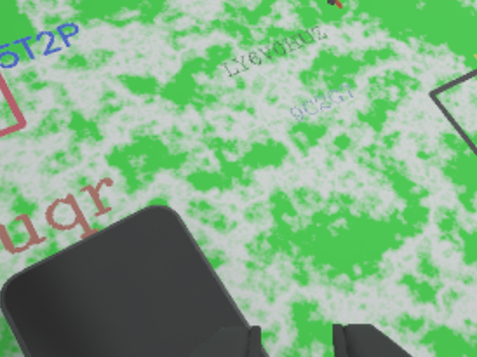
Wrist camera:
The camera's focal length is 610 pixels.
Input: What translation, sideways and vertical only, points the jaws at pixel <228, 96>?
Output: 2.8 centimetres left; 3.9 centimetres up
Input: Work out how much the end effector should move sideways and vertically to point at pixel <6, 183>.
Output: 11.0 centimetres left; 1.0 centimetres up
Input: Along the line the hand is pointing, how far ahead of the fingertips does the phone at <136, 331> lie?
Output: 6.9 centimetres
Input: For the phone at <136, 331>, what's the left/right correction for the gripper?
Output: 5.4 centimetres left
